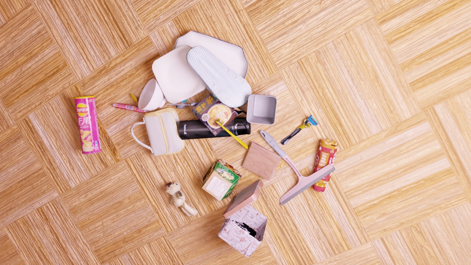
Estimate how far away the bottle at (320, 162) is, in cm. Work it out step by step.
Endpoints: (329, 139), (318, 191)
Physical size ≈ 17.7 cm
Size in pixels = √((329 − 318)² + (191 − 139)²) = 53 px
Focal length ≈ 340 px
Depth = focal length × physical size ÷ size in pixels = 340 × 17.7 ÷ 53 = 113.5 cm
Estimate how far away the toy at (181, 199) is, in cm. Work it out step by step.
Endpoints: (168, 182), (190, 216)
Physical size ≈ 14.8 cm
Size in pixels = √((190 − 168)² + (216 − 182)²) = 40 px
Depth = focal length × physical size ÷ size in pixels = 340 × 14.8 ÷ 40 = 125.8 cm
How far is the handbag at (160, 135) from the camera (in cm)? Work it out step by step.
Endpoints: (130, 132), (179, 120)
Physical size ≈ 17.8 cm
Size in pixels = √((179 − 130)² + (132 − 120)²) = 50 px
Depth = focal length × physical size ÷ size in pixels = 340 × 17.8 ÷ 50 = 121.0 cm
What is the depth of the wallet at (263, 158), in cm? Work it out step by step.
Endpoints: (246, 153), (275, 169)
Physical size ≈ 11.4 cm
Size in pixels = √((275 − 246)² + (169 − 153)²) = 33 px
Depth = focal length × physical size ÷ size in pixels = 340 × 11.4 ÷ 33 = 117.5 cm
